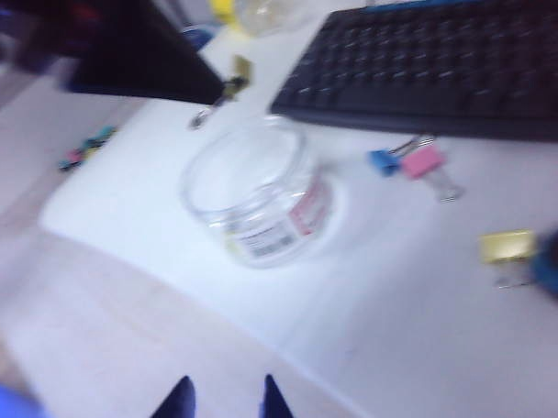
<question>If this photo were printed across a two-page spread, which page would the yellow clip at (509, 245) be on, right or left?</question>
<answer>Right.</answer>
<question>If the goal is to get the yellow clip farther from the photo's vertical midline, should I tap its right or left side?</question>
<answer>Left.</answer>
